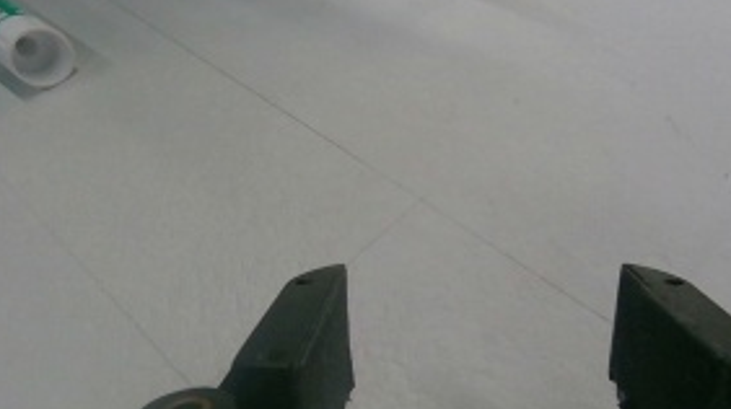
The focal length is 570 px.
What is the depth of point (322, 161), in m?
0.206
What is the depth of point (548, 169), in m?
0.198
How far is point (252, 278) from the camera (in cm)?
17.9
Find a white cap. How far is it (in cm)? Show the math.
Pixel: (34, 50)
Endpoints: (16, 75), (49, 26)
Size in the image = sqrt((49 - 16)**2 + (75 - 26)**2) = 59 px
True size ~ 2.5 cm
Distance = focal length * true size / size in the image = 570 * 2.5 / 59 = 24.2 cm
